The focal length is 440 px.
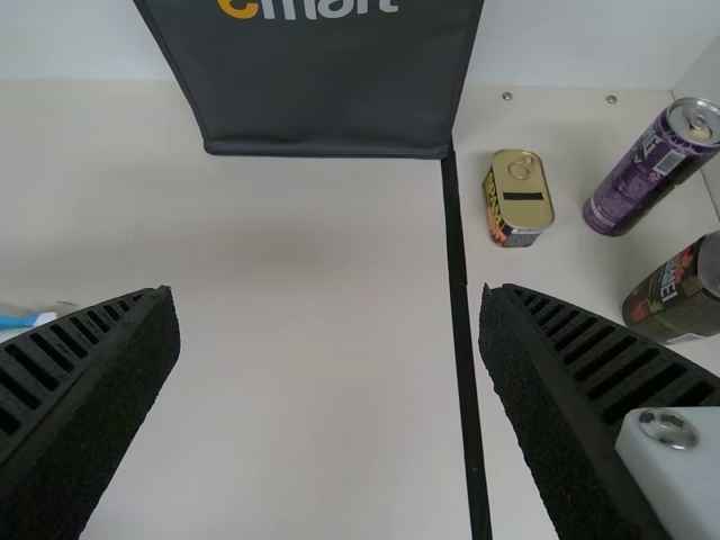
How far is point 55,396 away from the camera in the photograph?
0.072 metres

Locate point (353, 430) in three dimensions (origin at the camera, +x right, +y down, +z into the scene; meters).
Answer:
(-0.007, 0.149, 0.409)

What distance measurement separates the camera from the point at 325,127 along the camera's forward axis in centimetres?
50.6

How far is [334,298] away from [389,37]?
25.4 cm

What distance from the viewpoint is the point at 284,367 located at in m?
0.432

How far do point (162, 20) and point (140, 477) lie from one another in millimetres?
399

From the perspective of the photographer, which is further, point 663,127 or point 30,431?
point 663,127

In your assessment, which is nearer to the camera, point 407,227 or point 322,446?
point 322,446

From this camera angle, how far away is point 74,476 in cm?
7.0

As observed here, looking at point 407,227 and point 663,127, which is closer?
point 663,127

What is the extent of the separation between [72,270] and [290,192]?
0.250 metres

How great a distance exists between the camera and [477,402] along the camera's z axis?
42.1 centimetres

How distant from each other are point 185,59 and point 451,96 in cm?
26.6

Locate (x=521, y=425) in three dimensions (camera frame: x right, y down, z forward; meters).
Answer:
(0.032, 0.032, 0.089)

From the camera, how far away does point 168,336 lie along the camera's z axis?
10.8cm

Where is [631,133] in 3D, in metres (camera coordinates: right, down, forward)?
(0.350, -0.176, 0.565)

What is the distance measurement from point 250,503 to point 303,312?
7.09 inches

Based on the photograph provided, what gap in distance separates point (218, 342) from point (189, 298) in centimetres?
5.9

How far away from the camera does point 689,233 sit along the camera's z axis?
50.4 cm

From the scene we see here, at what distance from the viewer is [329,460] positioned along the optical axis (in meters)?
0.397

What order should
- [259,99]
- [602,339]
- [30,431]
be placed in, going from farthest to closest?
1. [259,99]
2. [602,339]
3. [30,431]

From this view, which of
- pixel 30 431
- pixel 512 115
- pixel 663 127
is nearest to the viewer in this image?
pixel 30 431

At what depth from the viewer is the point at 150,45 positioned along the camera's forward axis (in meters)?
0.542
